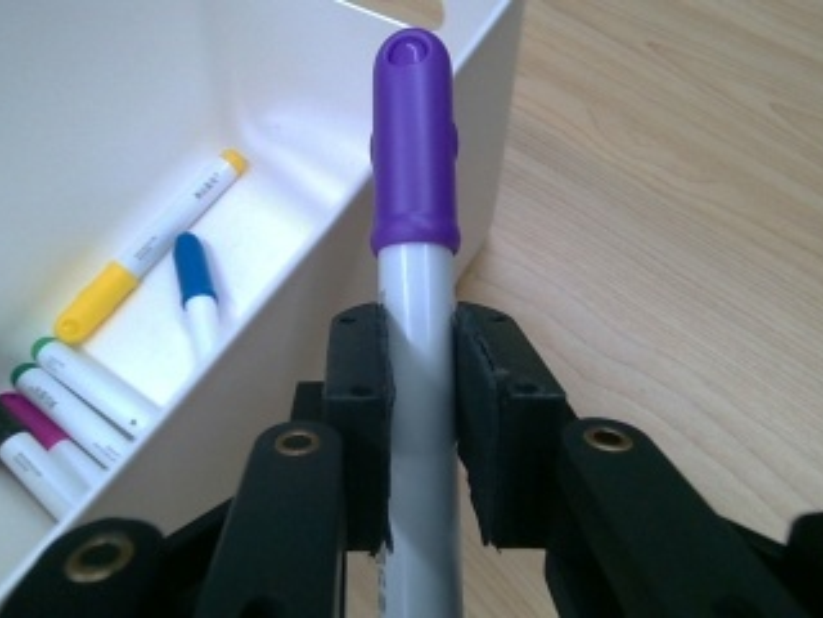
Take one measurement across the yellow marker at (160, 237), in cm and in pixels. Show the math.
Real size ≈ 13.4 cm
Edge pixels: (60, 338), (240, 158)
Size in the image = √((240 - 60)² + (338 - 158)²) = 255 px
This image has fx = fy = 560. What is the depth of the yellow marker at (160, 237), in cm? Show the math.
Distance from the camera = focal length × real size / size in the image = 560 × 13.4 / 255 = 29.4 cm
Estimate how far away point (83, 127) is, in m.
0.26
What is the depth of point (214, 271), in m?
0.29
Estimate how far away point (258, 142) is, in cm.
32.4
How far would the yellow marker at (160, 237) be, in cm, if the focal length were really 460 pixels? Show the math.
Distance from the camera = focal length × real size / size in the image = 460 × 13.4 / 255 = 24.2 cm
